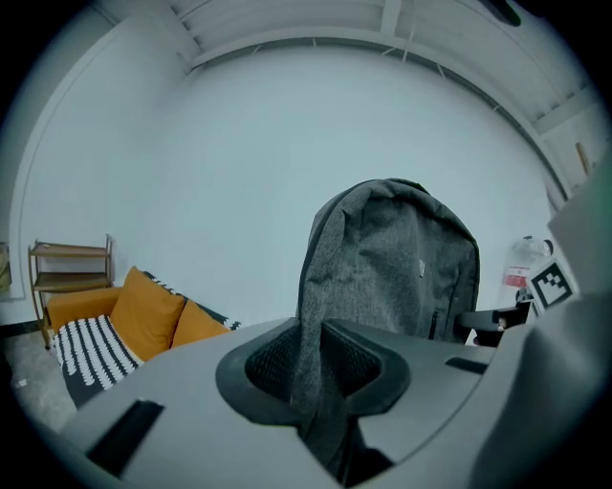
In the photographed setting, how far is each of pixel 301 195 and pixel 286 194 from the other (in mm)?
63

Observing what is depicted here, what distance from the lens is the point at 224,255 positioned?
1.926 ft

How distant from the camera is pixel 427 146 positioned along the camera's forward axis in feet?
1.603

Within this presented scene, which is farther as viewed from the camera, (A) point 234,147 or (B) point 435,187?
(A) point 234,147

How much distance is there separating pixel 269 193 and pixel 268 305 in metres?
0.463

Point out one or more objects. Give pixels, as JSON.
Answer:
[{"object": "grey fabric", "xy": [392, 257]}]

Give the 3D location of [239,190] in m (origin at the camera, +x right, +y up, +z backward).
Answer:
(-0.300, 0.241, -0.587)

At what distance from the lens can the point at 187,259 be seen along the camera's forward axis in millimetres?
612

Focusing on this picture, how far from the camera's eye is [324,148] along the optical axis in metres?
0.548

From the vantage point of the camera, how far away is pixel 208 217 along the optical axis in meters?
0.603

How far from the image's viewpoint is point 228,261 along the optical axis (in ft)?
1.915

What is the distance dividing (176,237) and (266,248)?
551 mm

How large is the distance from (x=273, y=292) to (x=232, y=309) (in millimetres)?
218

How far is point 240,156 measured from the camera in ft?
1.947

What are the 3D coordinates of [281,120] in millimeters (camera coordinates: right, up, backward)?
(-124, 608, -575)

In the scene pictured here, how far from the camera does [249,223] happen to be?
22.72 inches
